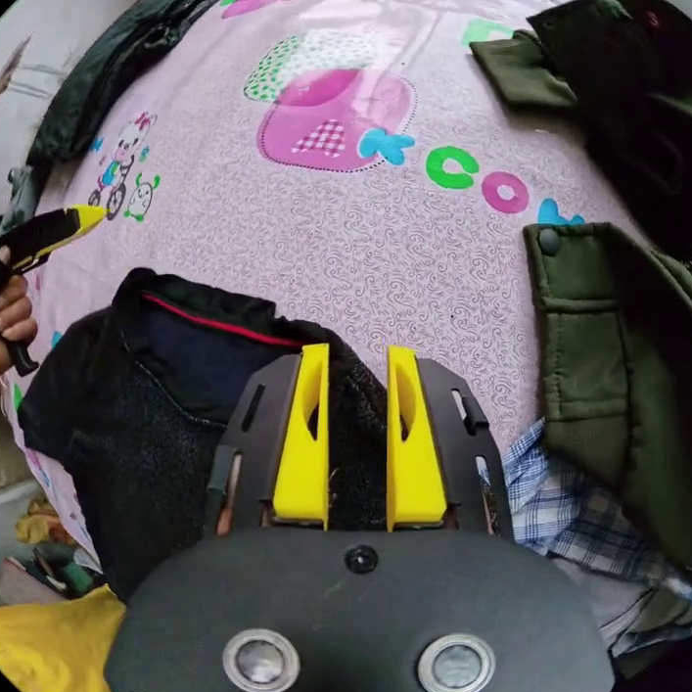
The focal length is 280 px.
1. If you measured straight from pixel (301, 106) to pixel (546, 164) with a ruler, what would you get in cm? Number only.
24.2
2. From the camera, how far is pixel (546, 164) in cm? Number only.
17.2
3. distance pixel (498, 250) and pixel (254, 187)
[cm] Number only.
22.3
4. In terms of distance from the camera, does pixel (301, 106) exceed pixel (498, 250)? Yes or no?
yes
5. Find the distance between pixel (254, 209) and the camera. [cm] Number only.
23.0
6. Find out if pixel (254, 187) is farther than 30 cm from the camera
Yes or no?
no
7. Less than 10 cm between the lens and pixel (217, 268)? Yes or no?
no
